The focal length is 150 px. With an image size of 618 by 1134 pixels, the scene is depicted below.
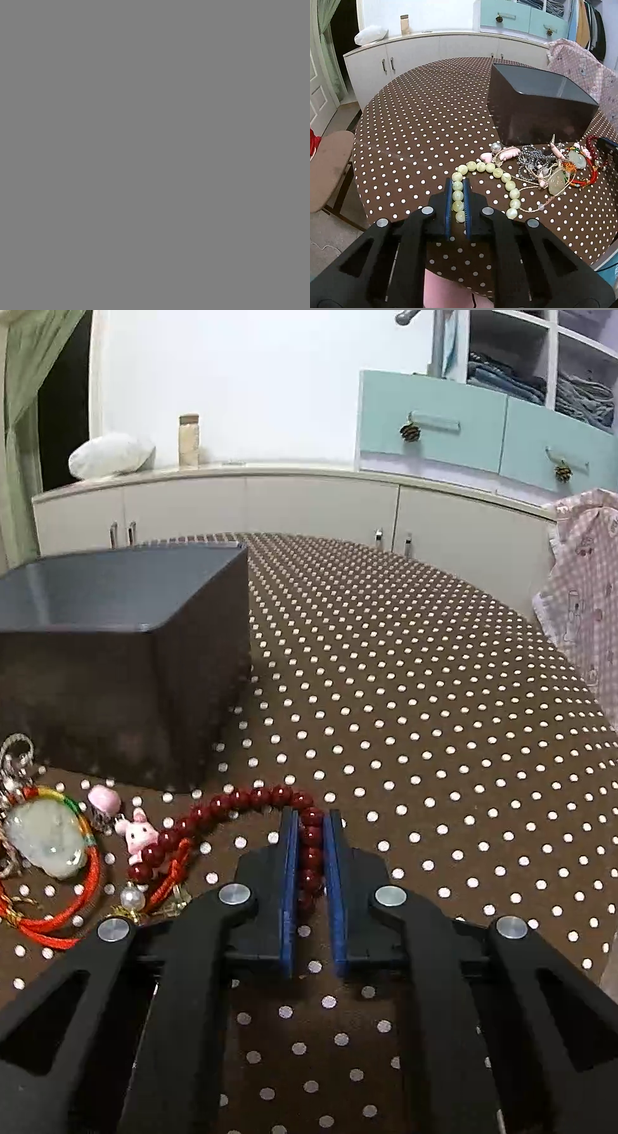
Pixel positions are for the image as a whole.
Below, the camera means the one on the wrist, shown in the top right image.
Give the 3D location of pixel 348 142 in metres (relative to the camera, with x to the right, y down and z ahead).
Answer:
(-0.512, -0.045, 0.504)

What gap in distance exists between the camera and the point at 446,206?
8.3 centimetres

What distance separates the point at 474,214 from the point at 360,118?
0.228 m

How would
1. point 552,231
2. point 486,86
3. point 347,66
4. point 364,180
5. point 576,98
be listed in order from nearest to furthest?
point 552,231
point 364,180
point 576,98
point 486,86
point 347,66

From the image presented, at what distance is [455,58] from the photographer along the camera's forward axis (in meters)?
0.389

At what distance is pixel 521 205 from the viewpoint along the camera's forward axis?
12.0 cm

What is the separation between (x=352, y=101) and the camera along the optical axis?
155.6 centimetres

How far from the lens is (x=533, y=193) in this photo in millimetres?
127

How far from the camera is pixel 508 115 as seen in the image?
14.1 cm

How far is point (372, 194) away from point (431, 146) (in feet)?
0.269

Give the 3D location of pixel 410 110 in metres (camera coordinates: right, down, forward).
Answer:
(-0.080, -0.064, 0.202)

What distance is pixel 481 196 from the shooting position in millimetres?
94

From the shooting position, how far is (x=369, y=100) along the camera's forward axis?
3.223ft

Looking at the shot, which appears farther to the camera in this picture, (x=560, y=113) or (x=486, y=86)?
(x=486, y=86)

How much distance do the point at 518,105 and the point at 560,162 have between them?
75 mm

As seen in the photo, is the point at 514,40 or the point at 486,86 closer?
the point at 486,86

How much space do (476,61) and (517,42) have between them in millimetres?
658
